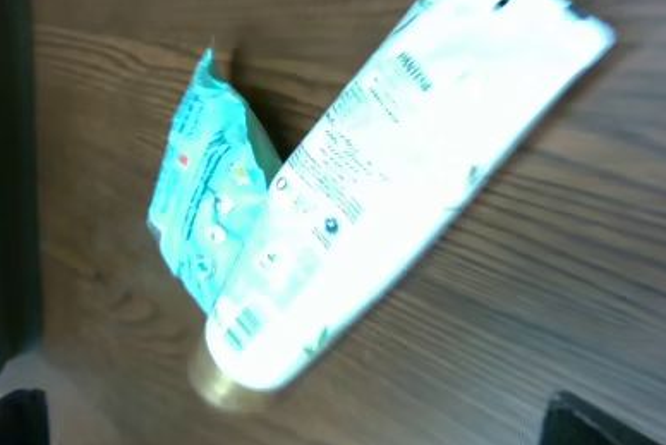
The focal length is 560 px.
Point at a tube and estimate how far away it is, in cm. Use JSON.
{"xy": [493, 42], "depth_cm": 15.8}
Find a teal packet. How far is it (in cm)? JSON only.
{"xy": [222, 162], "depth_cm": 24.4}
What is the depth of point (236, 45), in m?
0.274
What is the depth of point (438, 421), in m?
0.230
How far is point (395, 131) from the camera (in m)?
0.181
